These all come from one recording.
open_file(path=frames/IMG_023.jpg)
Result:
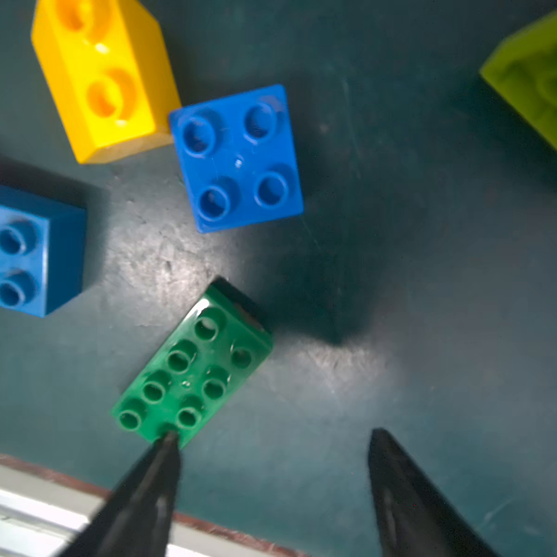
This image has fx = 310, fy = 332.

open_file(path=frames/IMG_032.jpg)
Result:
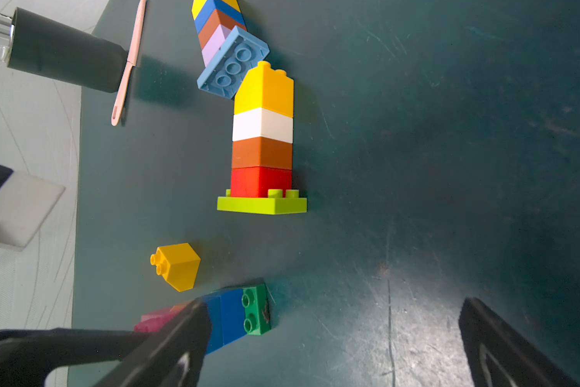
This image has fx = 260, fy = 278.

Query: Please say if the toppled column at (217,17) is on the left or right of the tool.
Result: left
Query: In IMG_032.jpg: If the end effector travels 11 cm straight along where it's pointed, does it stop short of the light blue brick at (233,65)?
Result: Yes.
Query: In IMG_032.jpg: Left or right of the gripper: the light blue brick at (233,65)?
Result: left
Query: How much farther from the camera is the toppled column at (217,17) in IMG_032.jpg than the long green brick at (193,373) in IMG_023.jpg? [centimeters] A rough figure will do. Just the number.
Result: 11
